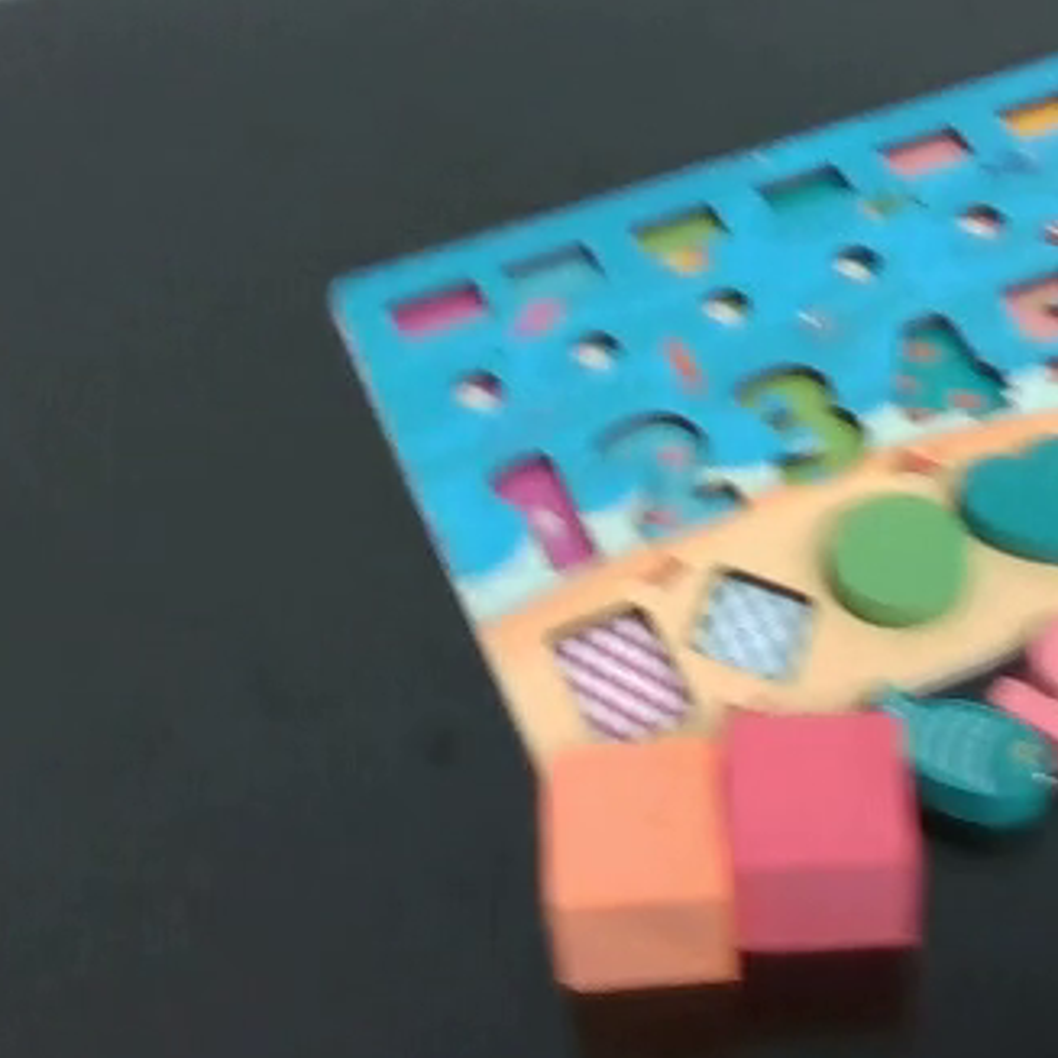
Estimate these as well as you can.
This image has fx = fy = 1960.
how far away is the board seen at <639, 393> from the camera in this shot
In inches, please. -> Close to 19.2 in.
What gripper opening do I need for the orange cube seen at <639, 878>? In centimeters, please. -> My estimate is 3.5 cm.
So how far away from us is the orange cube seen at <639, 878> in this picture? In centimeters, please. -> 36.8 cm.
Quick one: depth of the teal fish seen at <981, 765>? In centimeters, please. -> It's 40.8 cm away.
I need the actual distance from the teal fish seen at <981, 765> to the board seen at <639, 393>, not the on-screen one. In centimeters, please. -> Estimated: 13.5 cm.
